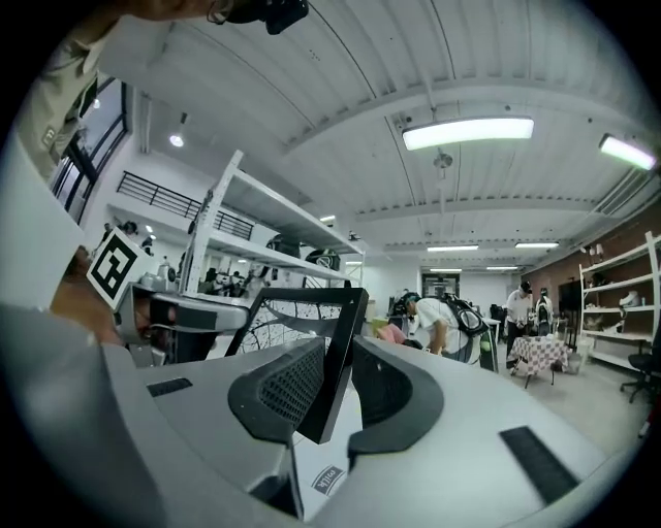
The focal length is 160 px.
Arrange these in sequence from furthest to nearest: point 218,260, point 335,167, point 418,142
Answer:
point 218,260
point 335,167
point 418,142

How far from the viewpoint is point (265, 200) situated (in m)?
1.159

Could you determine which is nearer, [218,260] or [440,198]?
[440,198]

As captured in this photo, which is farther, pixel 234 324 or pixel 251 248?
pixel 251 248

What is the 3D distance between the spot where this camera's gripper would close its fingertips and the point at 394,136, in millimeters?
2085

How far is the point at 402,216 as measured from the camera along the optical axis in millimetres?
2733

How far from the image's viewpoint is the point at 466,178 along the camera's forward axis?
1.706 metres

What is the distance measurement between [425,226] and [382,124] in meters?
2.660

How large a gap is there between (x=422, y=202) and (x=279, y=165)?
8.077ft

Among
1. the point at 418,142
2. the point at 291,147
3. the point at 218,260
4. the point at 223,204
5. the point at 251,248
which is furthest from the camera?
the point at 218,260

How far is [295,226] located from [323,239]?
436 mm

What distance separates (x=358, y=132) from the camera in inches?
57.40

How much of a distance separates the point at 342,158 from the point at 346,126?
69.4 cm

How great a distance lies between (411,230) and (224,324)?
420.0 centimetres

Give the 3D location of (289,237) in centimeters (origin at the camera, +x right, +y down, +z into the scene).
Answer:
(-47.3, -25.6, 155.6)

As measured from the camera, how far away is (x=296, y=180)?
2117 mm

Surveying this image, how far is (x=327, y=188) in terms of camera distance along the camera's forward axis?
8.266 feet

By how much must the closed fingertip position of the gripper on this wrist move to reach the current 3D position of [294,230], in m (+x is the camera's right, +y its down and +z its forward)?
(-0.471, -0.429, 1.665)

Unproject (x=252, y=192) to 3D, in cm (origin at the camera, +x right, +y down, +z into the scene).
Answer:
(-63.8, -53.9, 105.3)

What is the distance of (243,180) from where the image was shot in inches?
34.79

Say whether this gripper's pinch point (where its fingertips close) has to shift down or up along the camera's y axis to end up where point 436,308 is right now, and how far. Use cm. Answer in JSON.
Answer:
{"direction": "down", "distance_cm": 33.2}

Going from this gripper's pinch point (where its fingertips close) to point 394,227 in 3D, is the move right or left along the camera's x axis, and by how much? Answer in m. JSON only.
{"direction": "right", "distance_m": 1.460}

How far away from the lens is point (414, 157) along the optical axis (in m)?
1.636

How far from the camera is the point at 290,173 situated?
201.4cm

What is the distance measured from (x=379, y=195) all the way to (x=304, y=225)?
1697mm

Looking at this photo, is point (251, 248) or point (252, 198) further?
point (252, 198)

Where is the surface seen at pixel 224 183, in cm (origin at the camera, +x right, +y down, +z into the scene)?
(-67.0, -48.1, 76.4)
